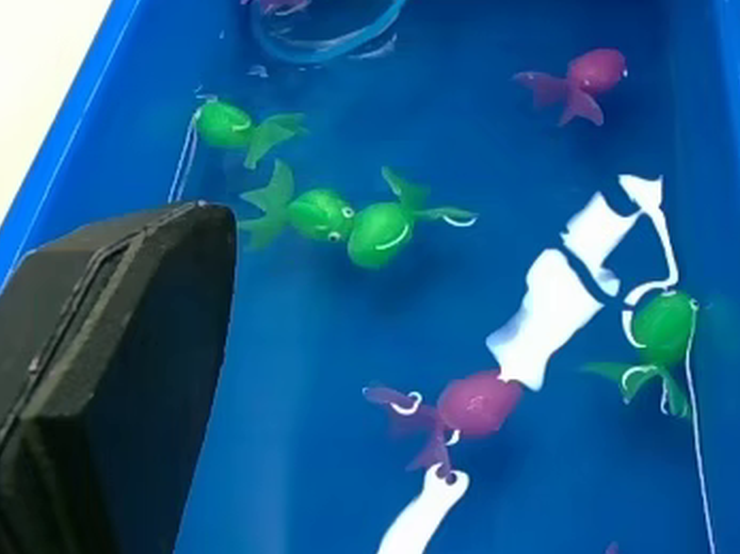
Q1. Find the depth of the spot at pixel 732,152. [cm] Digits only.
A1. 20.0

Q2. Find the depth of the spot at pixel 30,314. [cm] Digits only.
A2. 6.8

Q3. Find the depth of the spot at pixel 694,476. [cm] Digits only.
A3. 20.4

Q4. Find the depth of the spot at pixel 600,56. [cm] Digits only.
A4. 28.3

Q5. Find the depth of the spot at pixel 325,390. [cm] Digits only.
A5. 23.7

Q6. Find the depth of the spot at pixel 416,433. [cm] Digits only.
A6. 22.5

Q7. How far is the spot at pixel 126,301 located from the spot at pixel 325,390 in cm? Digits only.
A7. 17.1

